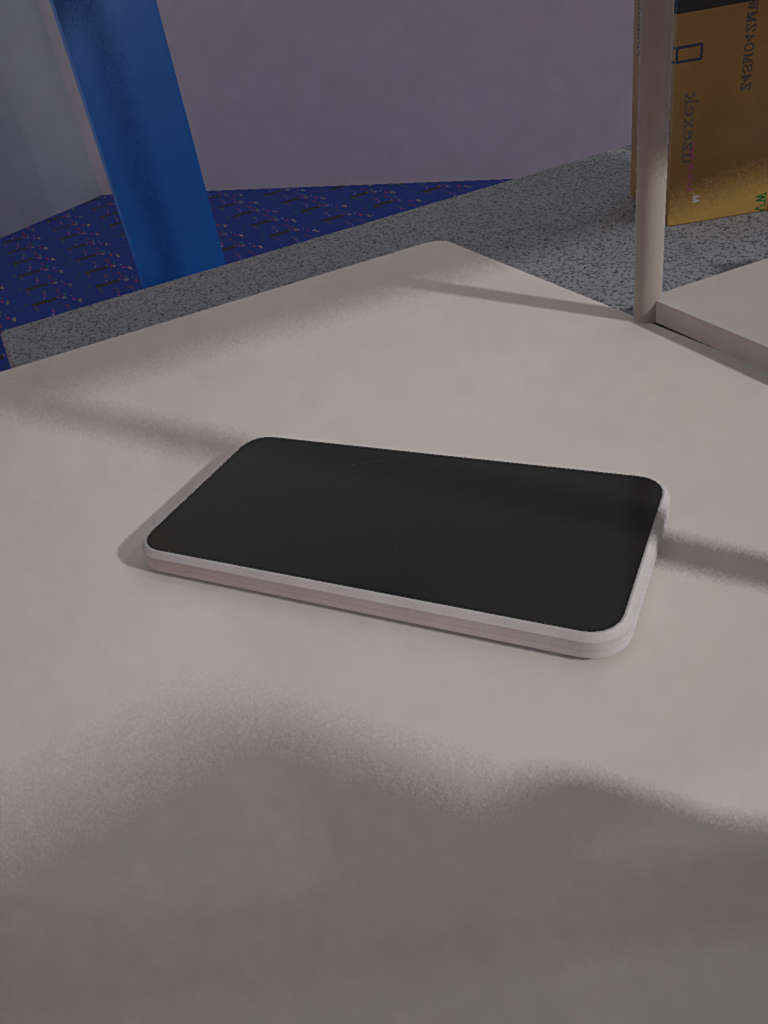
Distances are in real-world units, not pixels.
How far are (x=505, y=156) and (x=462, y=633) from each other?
3.258 m

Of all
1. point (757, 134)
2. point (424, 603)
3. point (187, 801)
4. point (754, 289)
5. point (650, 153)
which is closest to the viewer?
point (187, 801)

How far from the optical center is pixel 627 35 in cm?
271.7

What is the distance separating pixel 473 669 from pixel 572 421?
12.1cm

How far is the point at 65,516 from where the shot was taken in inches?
11.16

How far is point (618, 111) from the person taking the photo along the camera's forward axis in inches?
112.51

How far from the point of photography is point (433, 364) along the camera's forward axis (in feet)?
1.114

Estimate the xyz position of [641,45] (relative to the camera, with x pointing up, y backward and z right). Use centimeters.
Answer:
(16.4, -28.7, 9.0)

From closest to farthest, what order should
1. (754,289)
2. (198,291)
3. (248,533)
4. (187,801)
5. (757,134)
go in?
(187,801)
(248,533)
(754,289)
(757,134)
(198,291)

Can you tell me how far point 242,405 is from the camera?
13.19 inches

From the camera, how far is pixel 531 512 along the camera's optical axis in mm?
230

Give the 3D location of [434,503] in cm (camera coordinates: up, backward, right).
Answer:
(0.3, -24.1, 1.5)

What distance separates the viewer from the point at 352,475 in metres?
0.261

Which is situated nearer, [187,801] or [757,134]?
[187,801]

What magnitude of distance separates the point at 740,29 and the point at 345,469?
0.310 m

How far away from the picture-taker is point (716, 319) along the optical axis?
1.026 ft

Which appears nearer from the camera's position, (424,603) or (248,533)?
(424,603)

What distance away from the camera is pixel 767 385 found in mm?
284

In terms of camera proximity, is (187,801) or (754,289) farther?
(754,289)

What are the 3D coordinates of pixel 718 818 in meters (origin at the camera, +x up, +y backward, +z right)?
(-0.058, -0.155, 0.063)

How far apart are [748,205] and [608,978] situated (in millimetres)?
417

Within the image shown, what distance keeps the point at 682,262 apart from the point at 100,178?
14.038ft

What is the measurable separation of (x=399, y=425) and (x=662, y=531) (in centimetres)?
11.2
